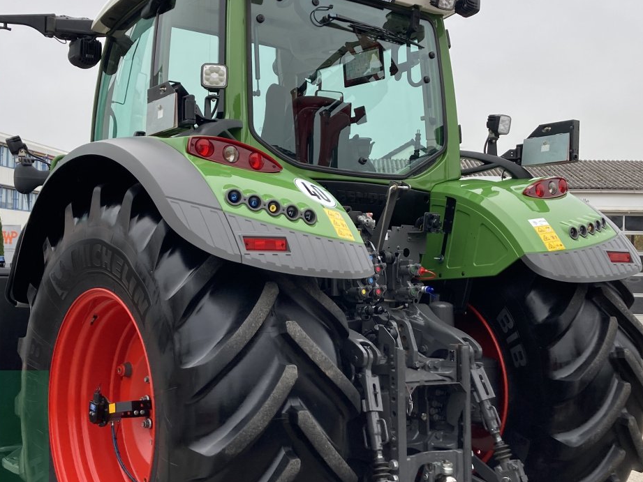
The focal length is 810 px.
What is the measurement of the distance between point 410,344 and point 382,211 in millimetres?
757

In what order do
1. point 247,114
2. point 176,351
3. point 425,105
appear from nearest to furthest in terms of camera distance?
1. point 176,351
2. point 247,114
3. point 425,105

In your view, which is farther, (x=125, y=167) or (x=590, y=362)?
(x=590, y=362)

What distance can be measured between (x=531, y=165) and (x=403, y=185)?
1055 mm

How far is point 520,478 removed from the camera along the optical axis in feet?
9.44

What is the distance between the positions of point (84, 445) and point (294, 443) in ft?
3.82

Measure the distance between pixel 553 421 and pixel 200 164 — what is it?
66.5 inches

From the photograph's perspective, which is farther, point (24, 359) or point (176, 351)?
point (24, 359)

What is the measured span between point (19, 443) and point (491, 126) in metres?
2.78

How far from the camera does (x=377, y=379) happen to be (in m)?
2.69

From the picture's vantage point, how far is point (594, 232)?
3.38 metres

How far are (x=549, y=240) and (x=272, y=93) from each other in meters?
1.22

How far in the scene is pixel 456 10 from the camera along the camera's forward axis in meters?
3.76

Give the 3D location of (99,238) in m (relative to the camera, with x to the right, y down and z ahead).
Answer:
(-0.74, -0.01, 2.70)

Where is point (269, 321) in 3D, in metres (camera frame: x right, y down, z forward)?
(-0.15, 0.24, 2.38)

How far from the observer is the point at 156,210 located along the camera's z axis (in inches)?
102

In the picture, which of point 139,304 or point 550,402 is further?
point 550,402

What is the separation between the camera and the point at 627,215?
22.8 metres

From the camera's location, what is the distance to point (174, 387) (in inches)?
89.3

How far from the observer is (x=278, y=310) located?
2.43 m

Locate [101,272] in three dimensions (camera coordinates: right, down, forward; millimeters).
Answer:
(-746, 106, 2728)

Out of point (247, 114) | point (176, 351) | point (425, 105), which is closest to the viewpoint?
point (176, 351)

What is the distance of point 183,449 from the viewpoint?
7.33 ft
